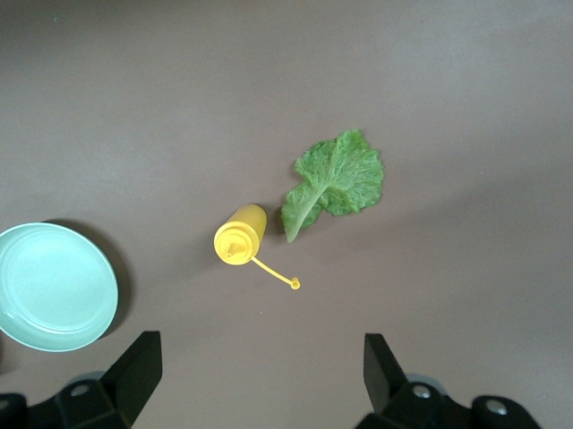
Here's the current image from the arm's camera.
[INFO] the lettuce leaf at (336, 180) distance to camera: 18.5 inches
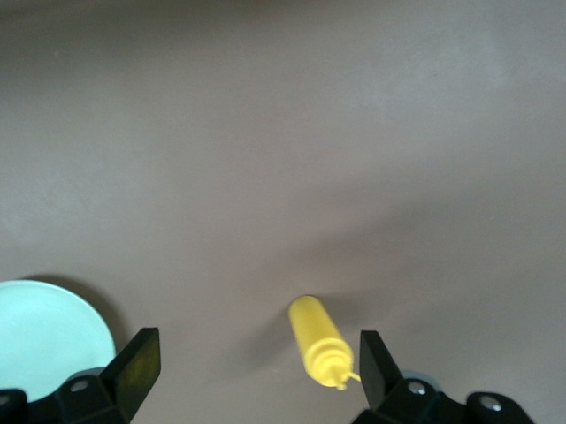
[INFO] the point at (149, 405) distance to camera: 18.1 inches
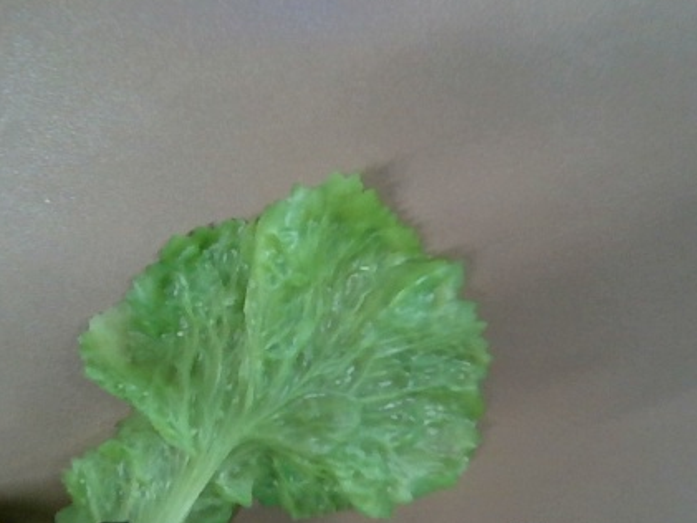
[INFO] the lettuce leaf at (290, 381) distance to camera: 7.4 inches
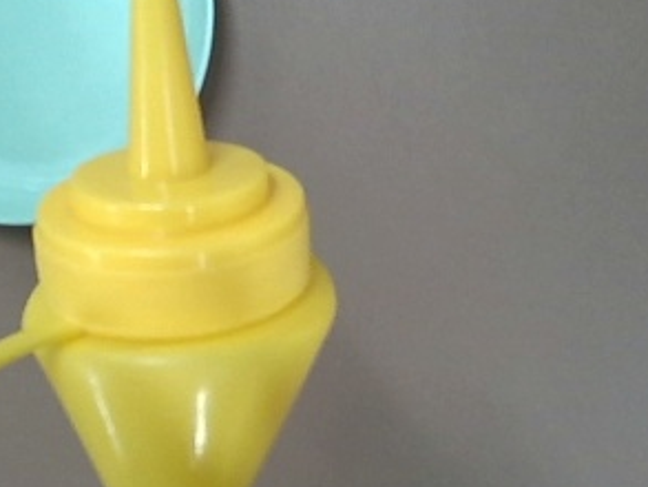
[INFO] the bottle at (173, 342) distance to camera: 4.0 inches
